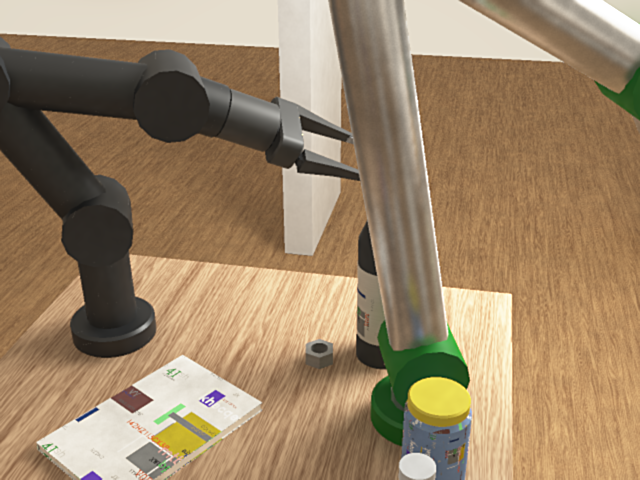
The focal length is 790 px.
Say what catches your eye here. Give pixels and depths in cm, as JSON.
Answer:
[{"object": "nut", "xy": [319, 353], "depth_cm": 109.5}]

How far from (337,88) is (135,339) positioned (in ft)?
6.618

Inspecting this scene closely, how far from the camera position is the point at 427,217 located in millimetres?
842

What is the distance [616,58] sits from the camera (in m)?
0.813

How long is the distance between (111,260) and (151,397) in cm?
19.1

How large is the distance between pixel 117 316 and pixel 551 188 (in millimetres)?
2546

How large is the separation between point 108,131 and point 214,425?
10.449ft

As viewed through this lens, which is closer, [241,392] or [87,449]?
[87,449]

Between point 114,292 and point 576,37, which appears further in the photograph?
point 114,292

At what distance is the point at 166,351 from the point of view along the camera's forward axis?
1134 millimetres

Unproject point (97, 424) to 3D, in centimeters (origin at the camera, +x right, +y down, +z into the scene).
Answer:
(-27.7, 23.0, 98.0)

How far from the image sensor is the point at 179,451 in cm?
93.8

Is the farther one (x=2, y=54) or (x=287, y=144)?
(x=287, y=144)

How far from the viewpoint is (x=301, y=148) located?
1042 millimetres

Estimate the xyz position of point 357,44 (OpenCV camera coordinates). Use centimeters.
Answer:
(3.5, -18.3, 73.8)

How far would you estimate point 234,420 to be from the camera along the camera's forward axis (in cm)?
98.5

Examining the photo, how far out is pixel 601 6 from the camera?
79.5cm

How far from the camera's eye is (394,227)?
83.1 centimetres
